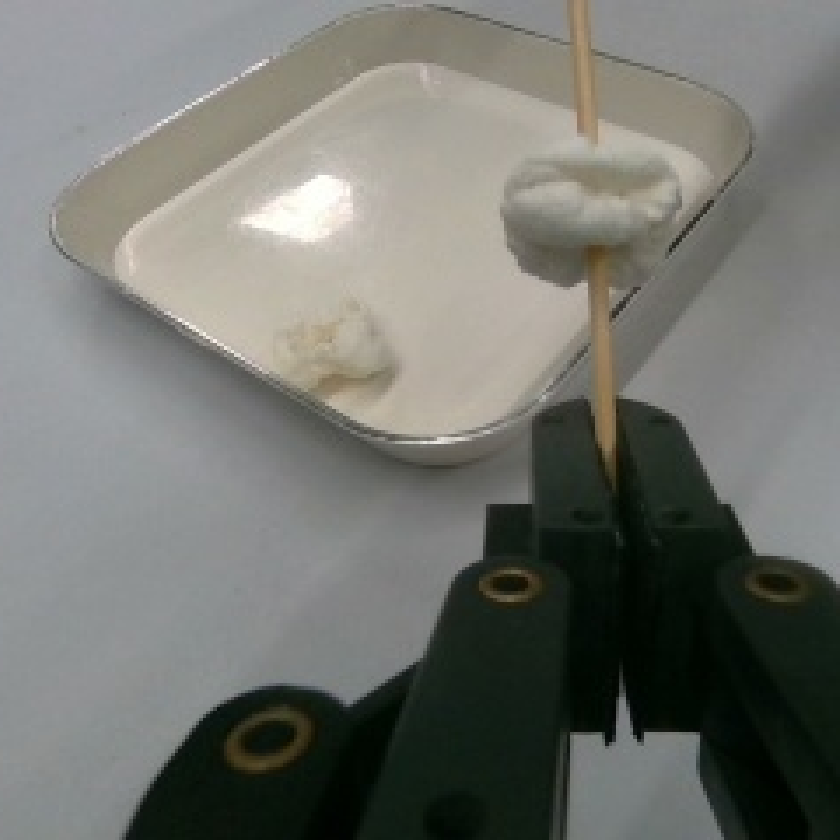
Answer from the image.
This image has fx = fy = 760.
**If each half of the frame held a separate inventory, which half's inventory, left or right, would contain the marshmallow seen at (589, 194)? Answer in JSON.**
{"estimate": "right"}

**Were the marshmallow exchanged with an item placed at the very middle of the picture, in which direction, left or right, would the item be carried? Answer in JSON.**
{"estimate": "right"}

